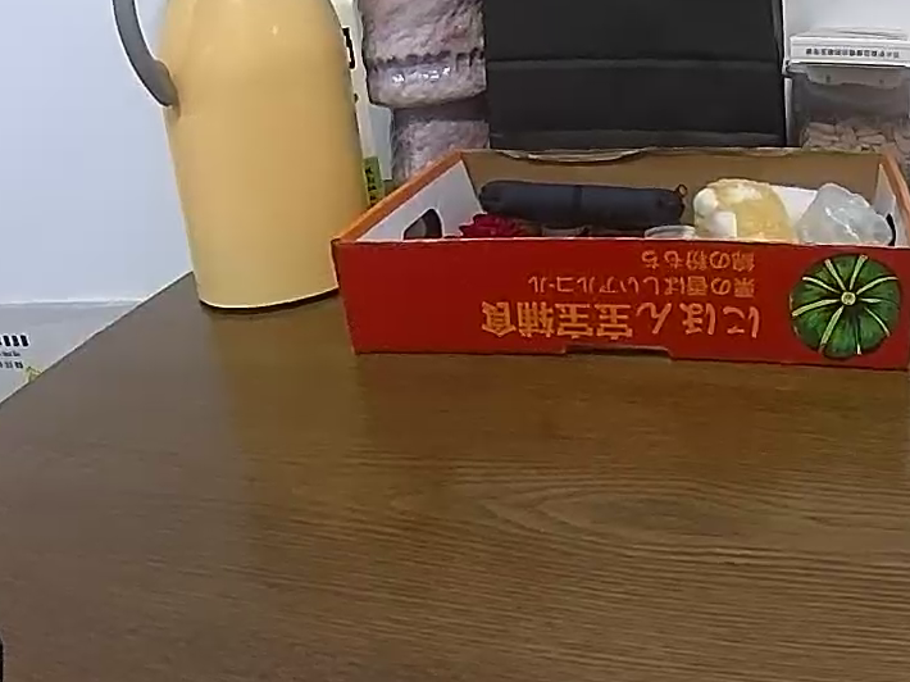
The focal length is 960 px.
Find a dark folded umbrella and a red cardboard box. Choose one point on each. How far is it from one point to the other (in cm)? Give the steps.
Dark folded umbrella: pixel (582, 200), depth ≈ 62.8 cm
Red cardboard box: pixel (629, 316), depth ≈ 49.5 cm
Gap across the image ≈ 10.5 cm
Depth gap = 62.8 - 49.5 = 13.3 cm
Straight-line distance = sqrt(gap across the image^2 + depth gap^2) = sqrt(10.5^2 + 13.3^2) = 16.9 cm
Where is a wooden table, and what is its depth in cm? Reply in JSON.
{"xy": [576, 540], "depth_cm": 37.6}
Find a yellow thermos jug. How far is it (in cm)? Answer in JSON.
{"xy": [250, 92], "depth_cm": 55.2}
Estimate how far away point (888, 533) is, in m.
0.364
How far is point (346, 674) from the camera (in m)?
0.317
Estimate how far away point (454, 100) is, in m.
0.784
